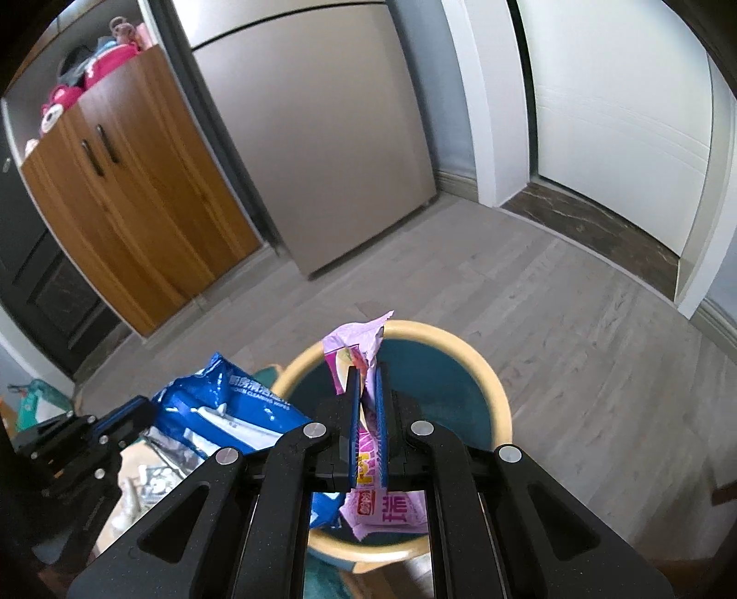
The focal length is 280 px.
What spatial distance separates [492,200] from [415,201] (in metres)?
0.27

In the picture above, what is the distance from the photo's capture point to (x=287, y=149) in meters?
0.61

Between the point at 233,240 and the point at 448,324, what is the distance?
744 mm

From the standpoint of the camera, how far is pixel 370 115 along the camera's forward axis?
2.209 ft

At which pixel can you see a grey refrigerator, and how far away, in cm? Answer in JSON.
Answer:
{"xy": [323, 138], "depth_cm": 64.3}

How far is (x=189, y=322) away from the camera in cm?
91.4

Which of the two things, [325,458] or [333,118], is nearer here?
[325,458]

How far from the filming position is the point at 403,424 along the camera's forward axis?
8.2cm

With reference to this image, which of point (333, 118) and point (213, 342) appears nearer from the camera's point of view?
point (333, 118)

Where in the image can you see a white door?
(613, 102)

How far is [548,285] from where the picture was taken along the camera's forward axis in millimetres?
612

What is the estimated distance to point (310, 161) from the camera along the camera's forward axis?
660 mm

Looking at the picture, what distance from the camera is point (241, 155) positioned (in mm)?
557

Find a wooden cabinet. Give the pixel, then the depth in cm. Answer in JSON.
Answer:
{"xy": [138, 198], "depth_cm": 60.5}

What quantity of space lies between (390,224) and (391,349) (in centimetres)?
65.5

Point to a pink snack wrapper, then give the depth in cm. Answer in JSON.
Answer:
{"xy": [355, 341], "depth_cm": 12.7}

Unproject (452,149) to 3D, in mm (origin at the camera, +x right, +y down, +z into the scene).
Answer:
(291, -543, 861)

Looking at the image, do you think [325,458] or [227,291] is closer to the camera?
[325,458]

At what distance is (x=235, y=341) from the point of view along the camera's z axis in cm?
79.0

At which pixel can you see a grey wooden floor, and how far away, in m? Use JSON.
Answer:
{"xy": [576, 295], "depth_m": 0.566}

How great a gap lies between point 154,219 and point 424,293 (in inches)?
33.41

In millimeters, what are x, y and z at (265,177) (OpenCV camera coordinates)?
(-258, -315, 620)
